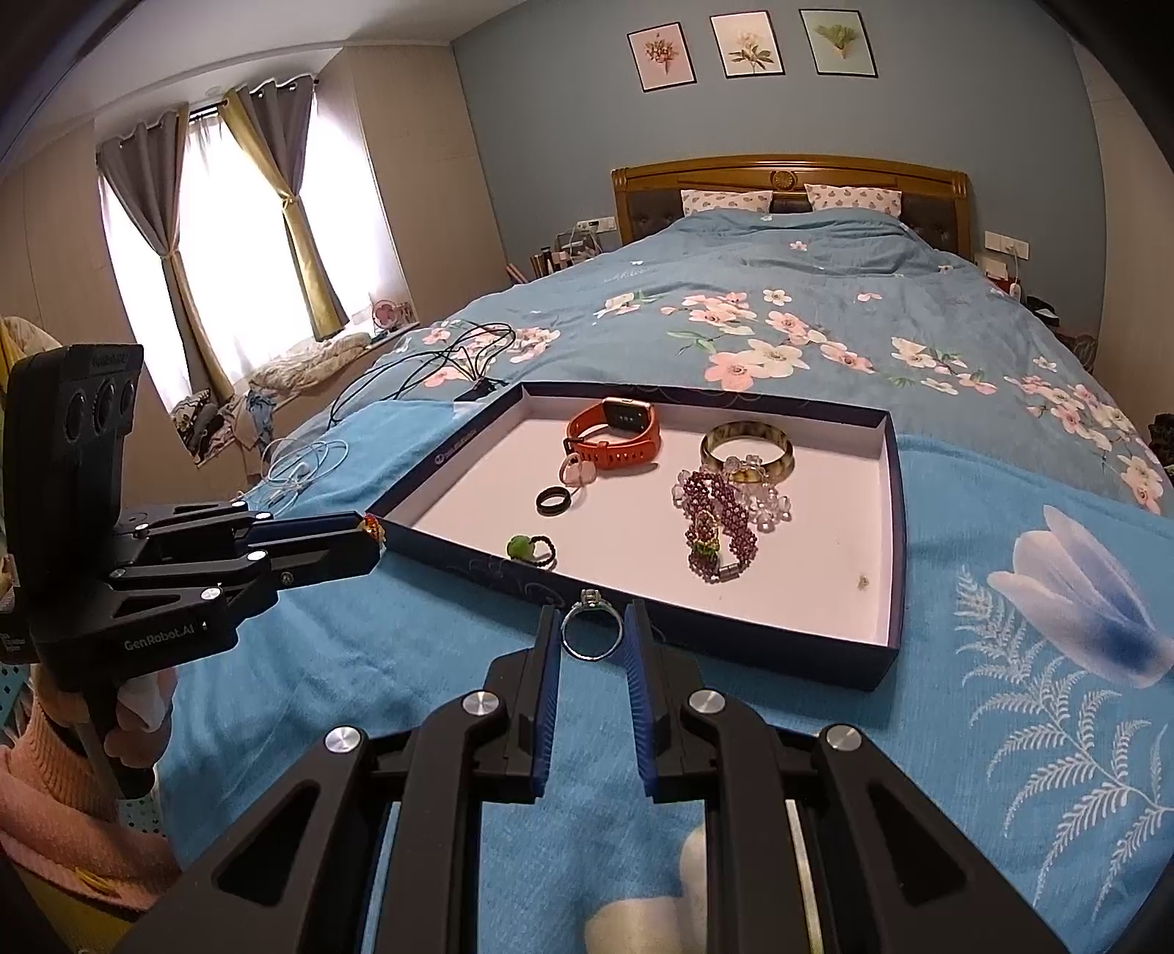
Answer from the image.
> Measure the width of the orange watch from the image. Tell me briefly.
Maybe 2.7 in.
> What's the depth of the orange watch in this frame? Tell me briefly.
Looks like 12.9 in.
